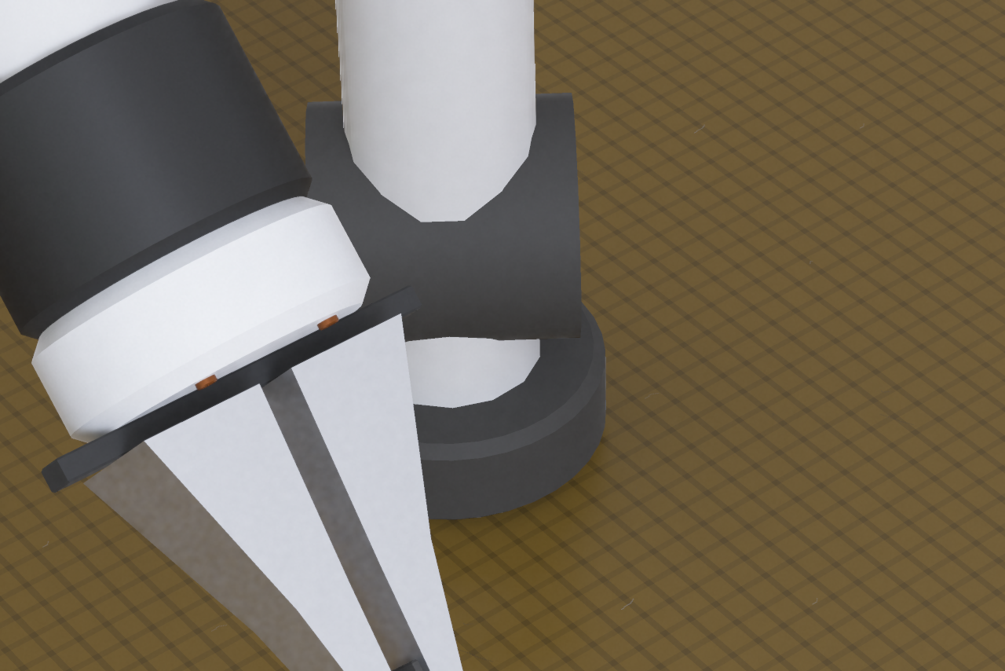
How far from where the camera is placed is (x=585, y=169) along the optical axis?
1.456 meters

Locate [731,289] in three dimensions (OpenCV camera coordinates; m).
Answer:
(0.084, -0.017, 1.399)

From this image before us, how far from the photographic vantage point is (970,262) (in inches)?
55.41

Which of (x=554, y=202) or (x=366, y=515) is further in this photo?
(x=554, y=202)

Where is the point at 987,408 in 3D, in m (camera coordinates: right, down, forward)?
(0.171, 0.026, 1.346)

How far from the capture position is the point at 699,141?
4.814 feet

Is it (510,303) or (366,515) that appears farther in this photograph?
(510,303)

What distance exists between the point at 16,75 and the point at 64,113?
1.4cm

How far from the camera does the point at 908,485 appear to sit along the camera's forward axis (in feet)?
4.318

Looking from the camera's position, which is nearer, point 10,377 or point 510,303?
point 510,303

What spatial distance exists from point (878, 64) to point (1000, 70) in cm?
4.8

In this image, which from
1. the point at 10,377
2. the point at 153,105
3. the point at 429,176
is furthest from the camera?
the point at 10,377

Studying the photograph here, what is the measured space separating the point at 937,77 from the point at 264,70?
26.5 cm

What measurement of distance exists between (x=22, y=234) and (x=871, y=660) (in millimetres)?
492

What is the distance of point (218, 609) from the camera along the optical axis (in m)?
1.278

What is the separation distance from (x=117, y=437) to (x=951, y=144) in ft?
2.232

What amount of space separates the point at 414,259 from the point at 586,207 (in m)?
0.199

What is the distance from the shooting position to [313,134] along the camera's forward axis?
1.259 metres

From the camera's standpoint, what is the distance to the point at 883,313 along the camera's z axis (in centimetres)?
138.6

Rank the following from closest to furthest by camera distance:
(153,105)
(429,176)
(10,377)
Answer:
(153,105) → (429,176) → (10,377)

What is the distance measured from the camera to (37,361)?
848mm

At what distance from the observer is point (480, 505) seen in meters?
1.300

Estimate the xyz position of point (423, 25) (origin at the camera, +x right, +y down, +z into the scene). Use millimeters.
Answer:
(-25, -97, 1193)
